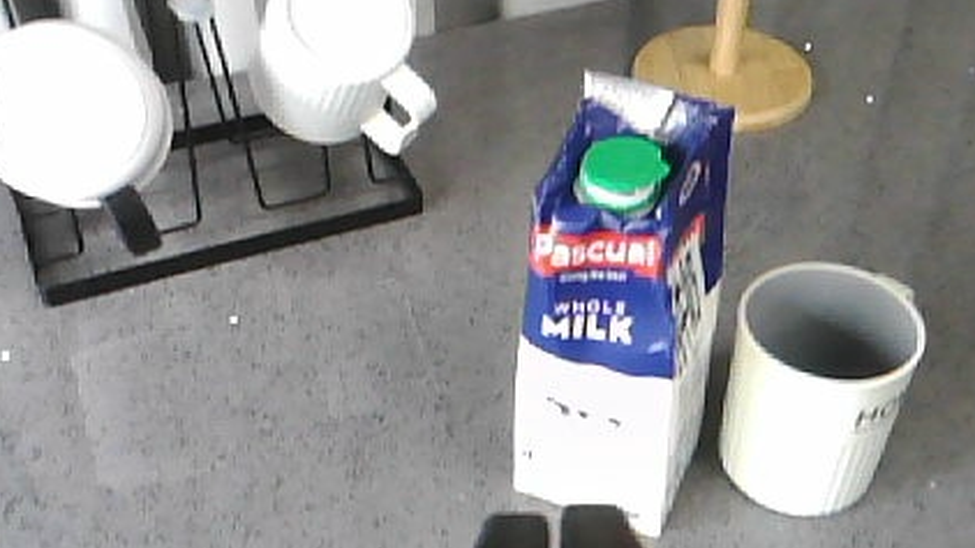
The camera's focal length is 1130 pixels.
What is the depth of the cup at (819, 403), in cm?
53.3
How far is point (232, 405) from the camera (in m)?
0.582
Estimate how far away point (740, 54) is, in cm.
82.1
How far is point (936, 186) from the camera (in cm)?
73.8
